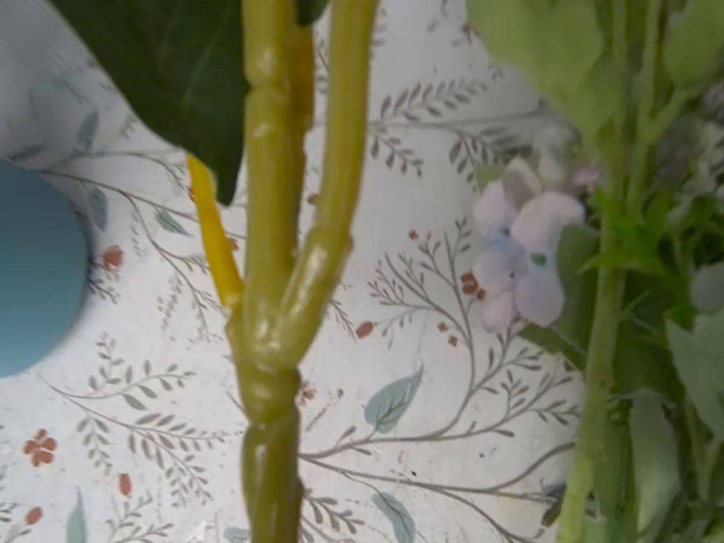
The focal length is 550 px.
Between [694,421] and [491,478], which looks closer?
[694,421]

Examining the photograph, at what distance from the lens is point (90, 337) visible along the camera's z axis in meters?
0.254

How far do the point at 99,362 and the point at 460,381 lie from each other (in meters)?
0.167

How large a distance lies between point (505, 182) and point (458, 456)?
0.104 metres

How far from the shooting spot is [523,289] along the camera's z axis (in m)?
0.205

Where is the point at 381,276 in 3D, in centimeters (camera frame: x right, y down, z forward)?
(0.6, 0.2, 25.1)

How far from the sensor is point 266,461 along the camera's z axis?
78 mm

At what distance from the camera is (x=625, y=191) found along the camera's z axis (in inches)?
7.26

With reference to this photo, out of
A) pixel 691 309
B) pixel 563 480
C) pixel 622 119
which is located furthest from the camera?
pixel 563 480

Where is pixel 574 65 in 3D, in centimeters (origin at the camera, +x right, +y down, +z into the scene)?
(6.7, -6.2, 19.5)

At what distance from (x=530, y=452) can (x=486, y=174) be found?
110 mm

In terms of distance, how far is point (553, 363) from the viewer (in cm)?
23.9

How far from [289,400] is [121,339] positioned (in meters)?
0.206

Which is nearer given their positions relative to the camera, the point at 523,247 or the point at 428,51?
the point at 523,247

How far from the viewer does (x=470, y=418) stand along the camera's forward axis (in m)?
0.237

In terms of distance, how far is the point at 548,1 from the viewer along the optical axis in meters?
0.199

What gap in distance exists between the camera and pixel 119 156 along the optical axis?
0.272 meters

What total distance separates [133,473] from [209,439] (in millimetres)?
39

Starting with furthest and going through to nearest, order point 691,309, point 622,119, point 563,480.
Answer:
point 563,480
point 622,119
point 691,309

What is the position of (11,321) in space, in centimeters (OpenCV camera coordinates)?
(-15.0, 2.0, 21.5)

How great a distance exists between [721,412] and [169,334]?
0.206 meters

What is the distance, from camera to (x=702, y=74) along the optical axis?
186 mm

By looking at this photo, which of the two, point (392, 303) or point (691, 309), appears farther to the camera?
point (392, 303)
